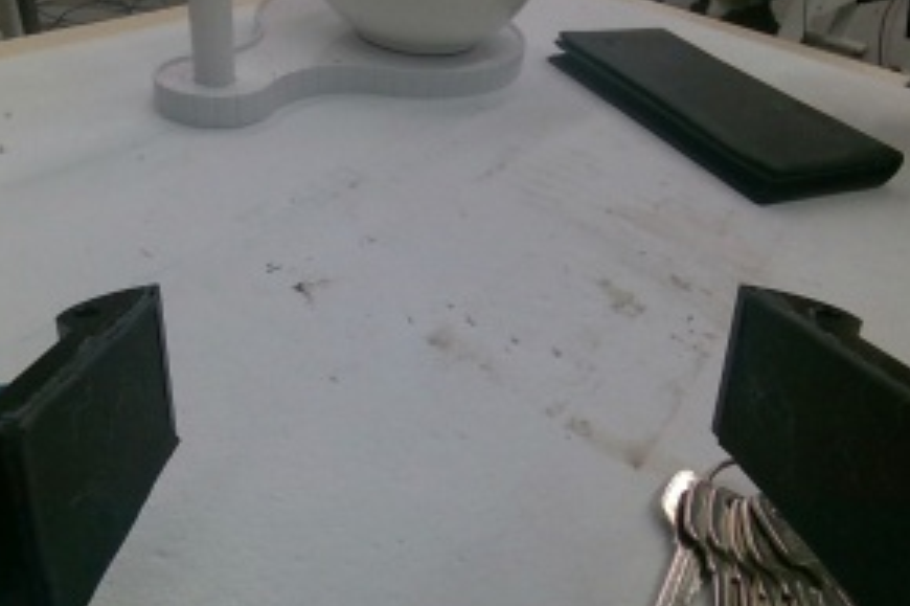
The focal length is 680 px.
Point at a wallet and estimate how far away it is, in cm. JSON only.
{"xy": [767, 142], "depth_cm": 34.2}
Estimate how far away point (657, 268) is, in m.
0.274
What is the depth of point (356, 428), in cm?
18.7
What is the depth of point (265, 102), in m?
0.336
